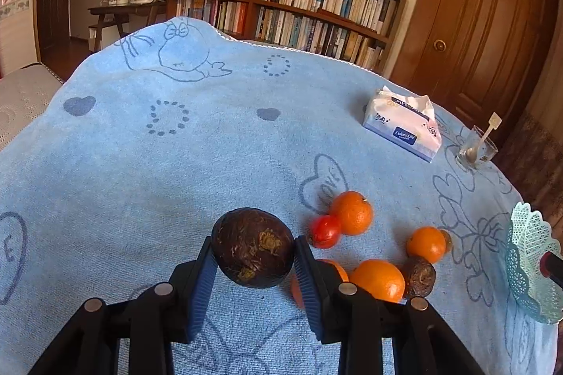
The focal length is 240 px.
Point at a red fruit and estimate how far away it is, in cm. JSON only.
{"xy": [325, 229], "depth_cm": 17.7}
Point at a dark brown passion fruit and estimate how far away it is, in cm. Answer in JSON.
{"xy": [252, 245], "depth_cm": 10.0}
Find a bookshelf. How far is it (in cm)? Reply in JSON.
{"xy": [254, 5], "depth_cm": 118.7}
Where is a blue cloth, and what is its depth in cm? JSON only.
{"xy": [181, 125], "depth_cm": 25.4}
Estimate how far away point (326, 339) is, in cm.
6.3
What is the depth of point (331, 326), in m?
0.063
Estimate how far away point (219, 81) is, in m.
0.349
